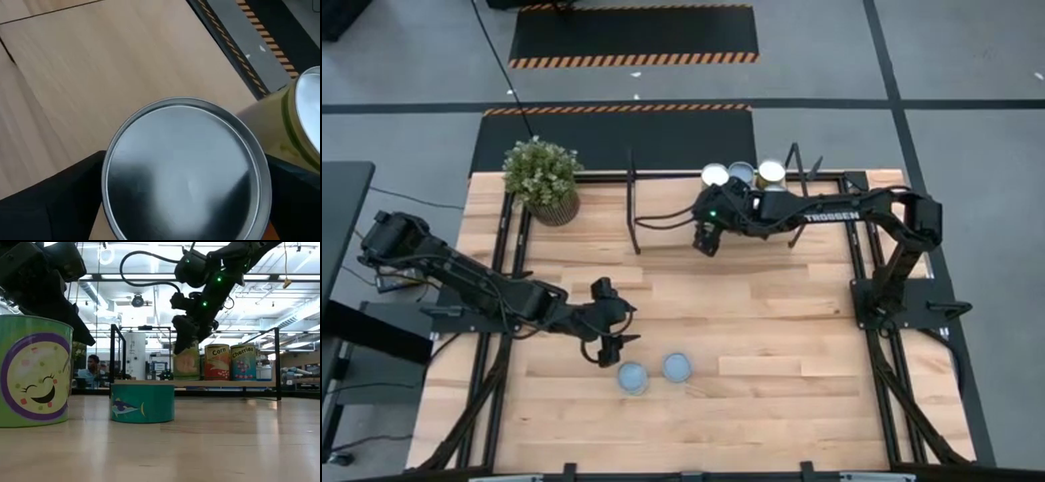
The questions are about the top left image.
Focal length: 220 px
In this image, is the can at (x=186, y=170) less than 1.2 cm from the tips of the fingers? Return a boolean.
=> False
